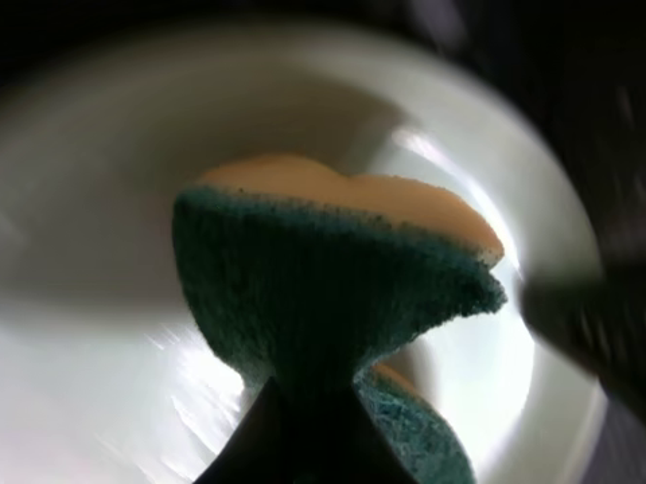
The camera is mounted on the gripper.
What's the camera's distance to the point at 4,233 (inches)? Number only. 3.6
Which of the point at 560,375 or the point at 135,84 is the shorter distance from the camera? point at 135,84
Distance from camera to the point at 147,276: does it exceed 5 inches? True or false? false
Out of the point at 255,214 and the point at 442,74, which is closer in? point at 255,214
